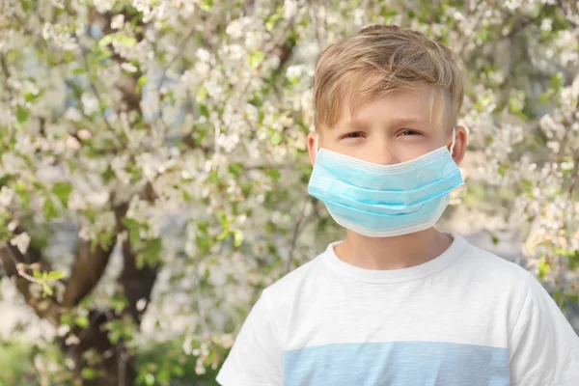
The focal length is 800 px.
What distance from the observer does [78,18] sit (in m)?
3.06

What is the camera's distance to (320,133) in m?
1.70

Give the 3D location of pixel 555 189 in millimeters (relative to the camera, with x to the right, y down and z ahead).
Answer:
(902, -11, 2699)

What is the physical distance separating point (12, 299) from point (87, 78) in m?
1.35

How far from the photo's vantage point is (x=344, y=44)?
5.53 ft

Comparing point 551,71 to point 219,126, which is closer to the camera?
point 219,126

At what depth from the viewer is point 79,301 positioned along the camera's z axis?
4055mm

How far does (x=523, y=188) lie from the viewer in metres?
3.09

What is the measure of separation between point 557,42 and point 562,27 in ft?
0.80

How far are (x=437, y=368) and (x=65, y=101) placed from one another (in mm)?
2640

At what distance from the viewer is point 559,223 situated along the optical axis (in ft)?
7.97

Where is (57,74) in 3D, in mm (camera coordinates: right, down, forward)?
(-1009, -514, 3459)

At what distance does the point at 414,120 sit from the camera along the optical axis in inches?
61.3

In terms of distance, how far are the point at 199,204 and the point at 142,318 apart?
95cm

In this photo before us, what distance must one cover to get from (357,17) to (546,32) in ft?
3.35

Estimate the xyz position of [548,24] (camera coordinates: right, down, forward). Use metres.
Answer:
(1.04, -0.67, 3.19)

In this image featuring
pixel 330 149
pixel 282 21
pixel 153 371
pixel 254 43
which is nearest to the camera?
pixel 330 149

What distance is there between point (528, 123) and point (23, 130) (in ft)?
7.04

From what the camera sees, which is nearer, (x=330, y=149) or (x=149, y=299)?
(x=330, y=149)

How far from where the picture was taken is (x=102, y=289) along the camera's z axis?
3932mm

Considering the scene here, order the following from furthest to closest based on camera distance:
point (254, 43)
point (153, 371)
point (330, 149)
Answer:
point (153, 371)
point (254, 43)
point (330, 149)

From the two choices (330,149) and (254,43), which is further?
(254,43)

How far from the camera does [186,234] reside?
3867 millimetres
